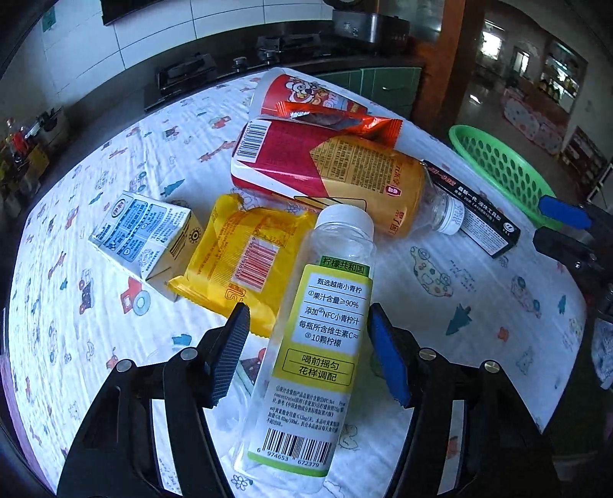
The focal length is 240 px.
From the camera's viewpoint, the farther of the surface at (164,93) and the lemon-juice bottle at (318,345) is the surface at (164,93).
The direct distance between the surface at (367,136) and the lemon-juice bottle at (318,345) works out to 159mm.
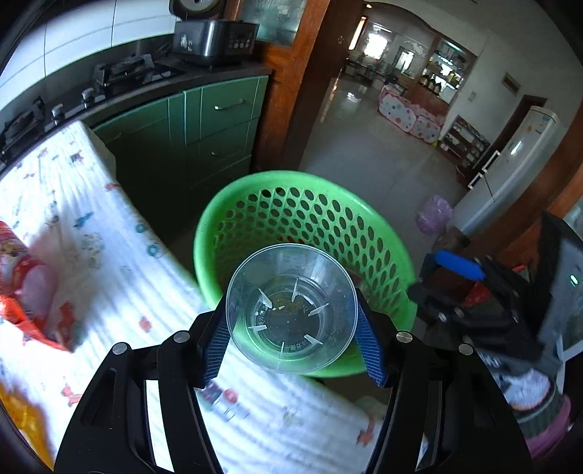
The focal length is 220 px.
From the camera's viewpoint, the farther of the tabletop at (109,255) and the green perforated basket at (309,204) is the green perforated basket.
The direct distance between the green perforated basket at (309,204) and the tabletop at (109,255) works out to 291mm.
